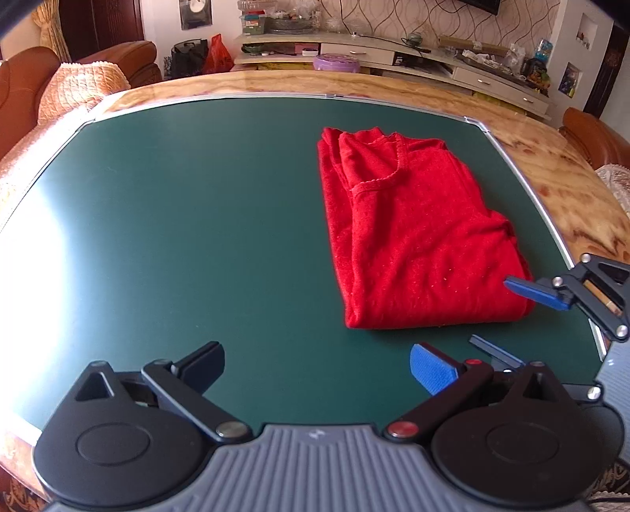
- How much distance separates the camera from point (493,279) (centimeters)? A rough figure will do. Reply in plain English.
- From where the picture was taken, point (493,279) is about 19 centimeters away.
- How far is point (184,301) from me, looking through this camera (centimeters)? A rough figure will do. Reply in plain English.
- Seen from the camera, point (184,301) lies at a depth of 21 centimeters.
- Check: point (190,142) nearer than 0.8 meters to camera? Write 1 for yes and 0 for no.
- 1
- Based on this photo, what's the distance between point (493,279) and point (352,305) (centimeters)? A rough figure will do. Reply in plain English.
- Point (352,305) lies at a distance from point (493,279) of about 11 centimeters.
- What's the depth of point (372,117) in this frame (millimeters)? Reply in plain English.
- Point (372,117) sits 416 millimeters from the camera.
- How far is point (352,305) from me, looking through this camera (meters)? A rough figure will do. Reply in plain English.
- The camera sees point (352,305) at a depth of 0.19 meters.
